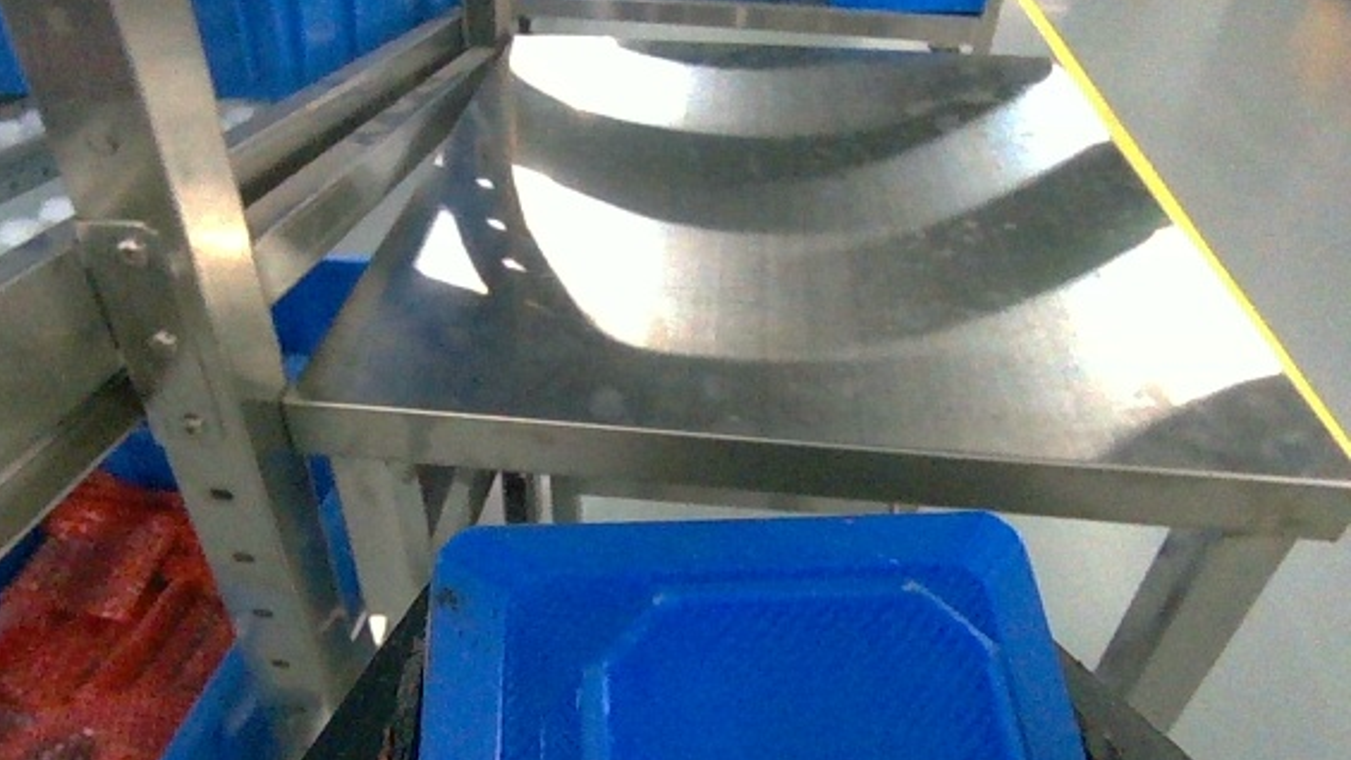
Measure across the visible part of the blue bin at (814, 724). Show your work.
Actual size ≈ 4.6 cm
Edge pixels: (422, 724), (1074, 724)
Apparent size = 1074 - 422 = 652 px
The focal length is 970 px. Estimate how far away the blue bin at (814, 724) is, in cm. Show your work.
Distance = focal length · actual size / apparent size = 970 · 4.6 / 652 = 6.8 cm
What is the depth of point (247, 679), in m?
0.724
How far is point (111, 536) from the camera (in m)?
0.945
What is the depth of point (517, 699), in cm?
6.8
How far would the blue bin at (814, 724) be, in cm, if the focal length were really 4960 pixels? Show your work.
Distance = focal length · actual size / apparent size = 4960 · 4.6 / 652 = 35.0 cm
